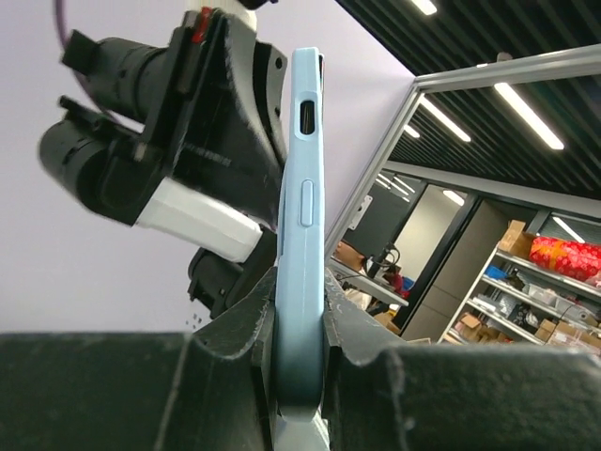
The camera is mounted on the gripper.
Query: What distance is pixel (95, 347) from the camera at in cm?
Result: roughly 3.4 centimetres
Query: Am I right that pixel (569, 228) is closer to the camera than pixel (8, 285), or not? Return a boolean.
Result: false
Query: How far does the camera sit from pixel (547, 287) in cm?
Result: roughly 349.4 centimetres
